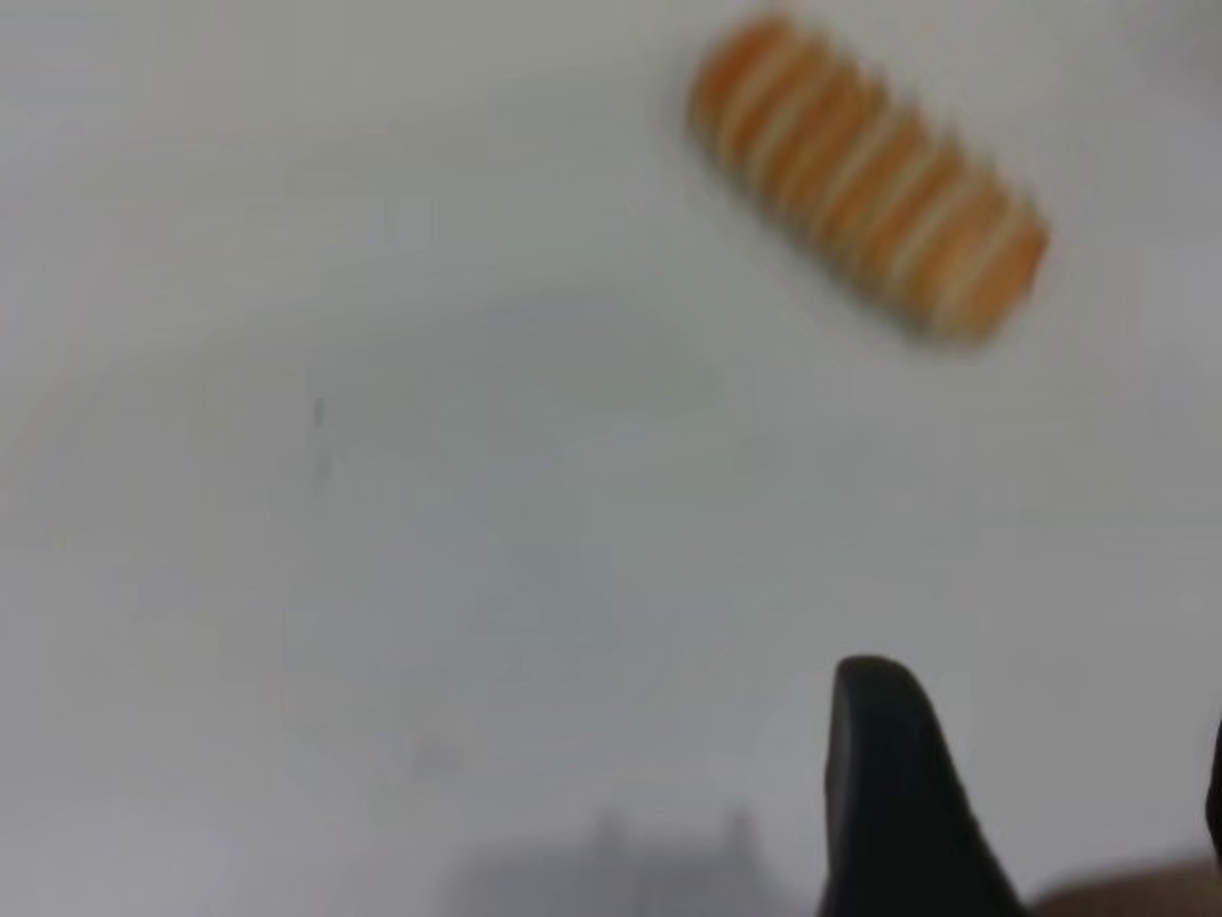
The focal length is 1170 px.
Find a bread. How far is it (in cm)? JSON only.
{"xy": [871, 178], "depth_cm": 39.4}
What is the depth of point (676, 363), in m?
0.41
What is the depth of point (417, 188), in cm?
44.1
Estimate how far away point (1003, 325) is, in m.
0.42
